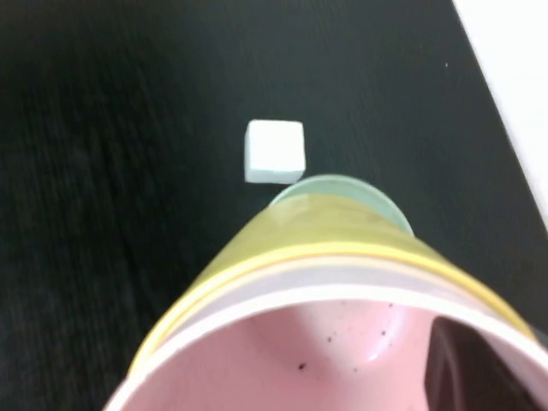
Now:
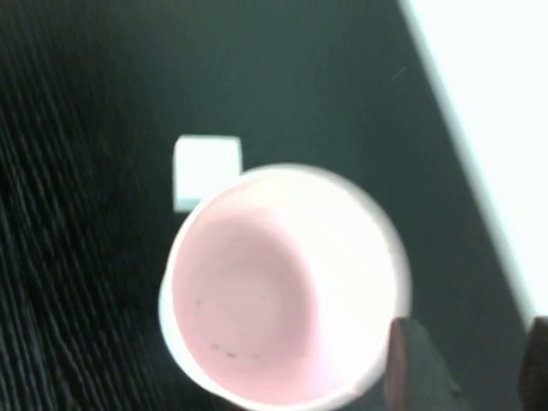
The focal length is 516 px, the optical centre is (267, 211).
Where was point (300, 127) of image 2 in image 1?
[361, 111]
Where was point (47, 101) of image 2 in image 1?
[140, 85]
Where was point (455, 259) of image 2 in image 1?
[505, 238]
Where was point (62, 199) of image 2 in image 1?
[152, 170]
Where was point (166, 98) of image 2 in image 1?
[241, 84]
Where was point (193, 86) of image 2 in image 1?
[265, 73]
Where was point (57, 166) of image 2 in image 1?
[148, 142]
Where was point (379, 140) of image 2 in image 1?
[436, 125]
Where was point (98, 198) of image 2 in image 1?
[182, 170]
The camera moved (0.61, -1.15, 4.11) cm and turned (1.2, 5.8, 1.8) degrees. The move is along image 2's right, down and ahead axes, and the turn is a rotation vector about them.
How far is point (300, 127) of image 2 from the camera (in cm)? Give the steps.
Match in image 1: (361, 111)
Lens distortion: small
With the camera's turn undone = (361, 111) rotated by (-1.2, -5.8, -1.8) degrees = (305, 121)
Disparity in y = 121 − 127 = -6 px, too small to triangulate
Estimated depth ≈ 39.4 cm
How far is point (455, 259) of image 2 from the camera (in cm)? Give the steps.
Match in image 1: (505, 238)
Lens distortion: small
With the camera's turn undone = (505, 238) rotated by (-1.2, -5.8, -1.8) degrees = (445, 241)
Disparity in y = 241 − 259 = -18 px
Pixels from centre = 241 − 211 = 30 px
Depth = (focal length × move down − pixels from centre × move ahead) ÷ disparity = (516 × (-1.15) − 30 × 4.11) ÷ (-18) = (-593.4 − 123.3) ÷ (-18) = -716.7 ÷ (-18) = 39.8 cm
